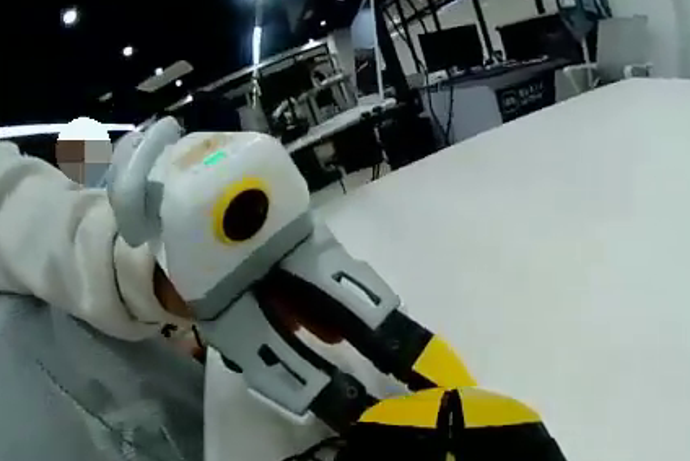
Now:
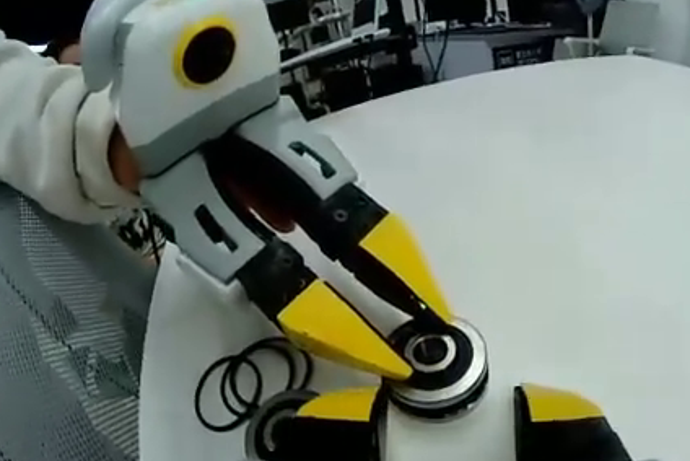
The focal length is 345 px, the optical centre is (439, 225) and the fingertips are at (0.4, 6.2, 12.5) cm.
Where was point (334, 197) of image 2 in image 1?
[384, 327]
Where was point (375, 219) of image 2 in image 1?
[423, 342]
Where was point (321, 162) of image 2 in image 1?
[364, 290]
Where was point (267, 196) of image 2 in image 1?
[314, 316]
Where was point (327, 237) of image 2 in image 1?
[380, 357]
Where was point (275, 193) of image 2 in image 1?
[323, 316]
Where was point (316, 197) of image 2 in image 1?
[367, 328]
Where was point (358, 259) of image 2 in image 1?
[412, 379]
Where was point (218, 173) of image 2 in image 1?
[268, 304]
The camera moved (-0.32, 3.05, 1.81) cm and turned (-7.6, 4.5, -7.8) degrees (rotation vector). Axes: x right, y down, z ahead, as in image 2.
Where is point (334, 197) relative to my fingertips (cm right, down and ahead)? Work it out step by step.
In image 1: (384, 327)
Lens distortion: small
Corrected for the turn = (384, 327) rotated by (7.6, -4.5, 7.8) degrees = (348, 270)
Shift in y = 270 - 197 = 73 px
Pixels from centre = 270 - 225 = 45 px
Depth = (focal length * move down - pixels from centre * move ahead) / shift = (345 * 3.05 - 45 * 1.81) / 73 = (1052.25 - 81.45) / 73 = 970.8 / 73 = 13.3 cm
Right of the camera: about -4.2 cm
Down from the camera: about -1.1 cm
Offset = (right, down, depth) - fingertips = (-4.2, -1.1, 13.3) - (0.4, 6.2, 12.5) = (-4.6, -7.3, 0.8) cm
Would the fingertips close on that exact spot? no
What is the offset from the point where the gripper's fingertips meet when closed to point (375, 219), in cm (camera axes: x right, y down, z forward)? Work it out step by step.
In image 1: (423, 342)
Lens distortion: too large to triangulate
Depth by eye: about 13.4 cm
Right of the camera = (x - centre x) * depth / focal length = (375 - 439) * 13.4 / 345 = -2.5 cm
Down from the camera = (y - centre y) * depth / focal length = (219 - 225) * 13.4 / 345 = -0.2 cm
Offset = (right, down, depth) - fingertips = (-2.5, -0.2, 13.4) - (0.4, 6.2, 12.5) = (-2.9, -6.4, 0.9) cm
Would the fingertips close on that exact spot? no
